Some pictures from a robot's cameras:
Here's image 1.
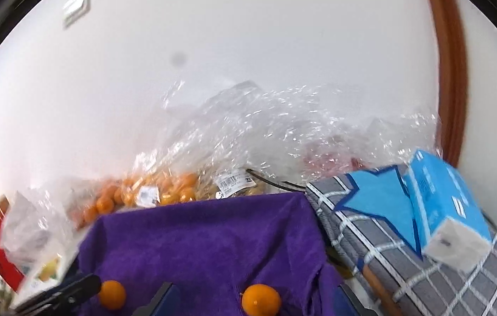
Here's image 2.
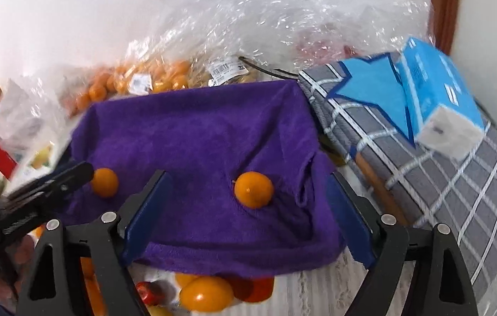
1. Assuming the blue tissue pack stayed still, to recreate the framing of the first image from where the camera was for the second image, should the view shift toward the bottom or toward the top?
toward the top
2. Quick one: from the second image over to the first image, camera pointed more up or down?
up
